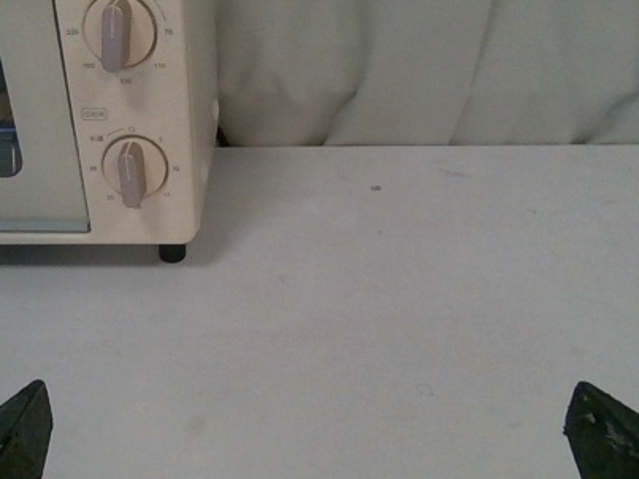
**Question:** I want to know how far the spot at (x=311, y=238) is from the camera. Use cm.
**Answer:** approx. 43.8 cm

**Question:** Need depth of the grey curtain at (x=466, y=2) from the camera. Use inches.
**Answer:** approx. 20.2 in

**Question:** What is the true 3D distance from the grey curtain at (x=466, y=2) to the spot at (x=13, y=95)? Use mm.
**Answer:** approx. 356 mm

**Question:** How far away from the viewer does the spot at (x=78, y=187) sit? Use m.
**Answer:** approx. 0.346 m

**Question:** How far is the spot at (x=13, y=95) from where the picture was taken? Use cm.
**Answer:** approx. 31.7 cm

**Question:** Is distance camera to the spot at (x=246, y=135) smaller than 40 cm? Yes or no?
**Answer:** no

